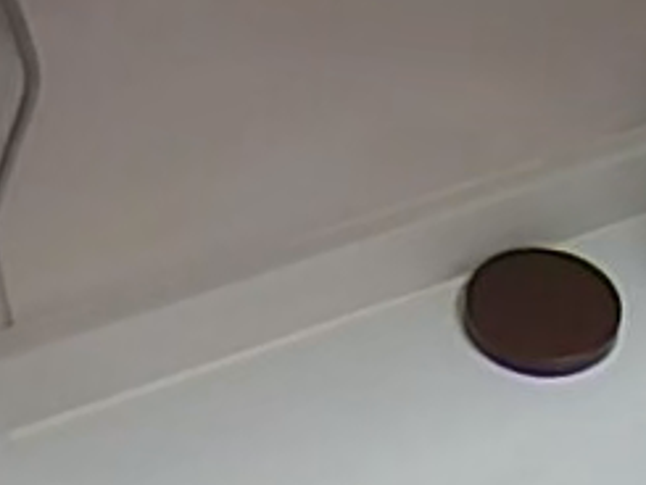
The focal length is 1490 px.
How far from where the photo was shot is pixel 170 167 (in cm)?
79.7

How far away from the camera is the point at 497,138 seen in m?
0.828

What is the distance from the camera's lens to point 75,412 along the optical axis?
736 mm

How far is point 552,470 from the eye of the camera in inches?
28.88

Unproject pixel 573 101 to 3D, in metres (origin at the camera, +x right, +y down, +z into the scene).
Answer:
(0.141, -0.079, 0.831)

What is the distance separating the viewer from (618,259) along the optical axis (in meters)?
0.828

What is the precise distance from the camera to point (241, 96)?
2.733 ft

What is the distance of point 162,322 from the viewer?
77.4 centimetres

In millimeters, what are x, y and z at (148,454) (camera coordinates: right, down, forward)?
(-85, 103, 739)

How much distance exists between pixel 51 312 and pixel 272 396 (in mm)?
119

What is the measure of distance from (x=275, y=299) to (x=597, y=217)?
0.594ft

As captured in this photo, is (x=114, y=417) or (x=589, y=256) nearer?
(x=114, y=417)

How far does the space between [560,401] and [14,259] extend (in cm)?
28.4

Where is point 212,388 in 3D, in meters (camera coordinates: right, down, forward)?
(-0.056, 0.074, 0.765)

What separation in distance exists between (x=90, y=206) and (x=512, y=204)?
0.743 ft

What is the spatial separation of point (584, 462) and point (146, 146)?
279 millimetres

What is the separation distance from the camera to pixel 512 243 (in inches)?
32.06

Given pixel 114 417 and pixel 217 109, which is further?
pixel 217 109

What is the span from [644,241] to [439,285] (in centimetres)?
12.8

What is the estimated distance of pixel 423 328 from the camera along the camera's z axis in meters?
0.793
